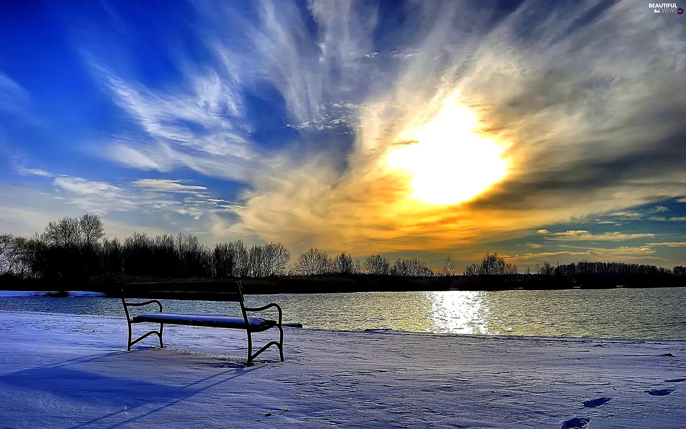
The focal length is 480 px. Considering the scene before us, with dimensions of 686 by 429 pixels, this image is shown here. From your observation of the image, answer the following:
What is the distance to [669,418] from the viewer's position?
3.52 m

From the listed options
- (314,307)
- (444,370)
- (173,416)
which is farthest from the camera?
(314,307)

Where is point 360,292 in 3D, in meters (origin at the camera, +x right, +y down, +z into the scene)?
(2.52, 11.29, 69.06)

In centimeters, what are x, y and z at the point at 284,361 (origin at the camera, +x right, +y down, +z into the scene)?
(-78, 197, 638)

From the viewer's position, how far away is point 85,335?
887 centimetres

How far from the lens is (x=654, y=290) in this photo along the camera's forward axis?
260 ft

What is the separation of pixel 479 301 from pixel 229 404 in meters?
45.3

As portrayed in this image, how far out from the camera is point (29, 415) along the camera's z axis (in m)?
3.52

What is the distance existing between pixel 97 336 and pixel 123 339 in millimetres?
601

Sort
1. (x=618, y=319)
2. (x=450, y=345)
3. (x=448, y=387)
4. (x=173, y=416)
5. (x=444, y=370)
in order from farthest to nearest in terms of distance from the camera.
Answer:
(x=618, y=319), (x=450, y=345), (x=444, y=370), (x=448, y=387), (x=173, y=416)

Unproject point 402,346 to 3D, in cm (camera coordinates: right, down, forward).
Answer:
(108, 240, 865)

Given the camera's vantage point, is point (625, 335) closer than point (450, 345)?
No

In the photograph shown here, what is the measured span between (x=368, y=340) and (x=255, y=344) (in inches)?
89.8

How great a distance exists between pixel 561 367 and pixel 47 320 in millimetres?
12215

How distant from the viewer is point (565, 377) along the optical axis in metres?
5.20

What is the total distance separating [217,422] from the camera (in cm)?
341

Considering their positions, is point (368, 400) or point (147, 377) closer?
point (368, 400)

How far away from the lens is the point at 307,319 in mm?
19453

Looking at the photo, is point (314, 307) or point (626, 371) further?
point (314, 307)

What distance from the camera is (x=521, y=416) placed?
11.7 ft

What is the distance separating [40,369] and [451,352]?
5835 millimetres

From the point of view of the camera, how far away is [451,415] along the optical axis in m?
3.59

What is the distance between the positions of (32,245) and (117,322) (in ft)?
244
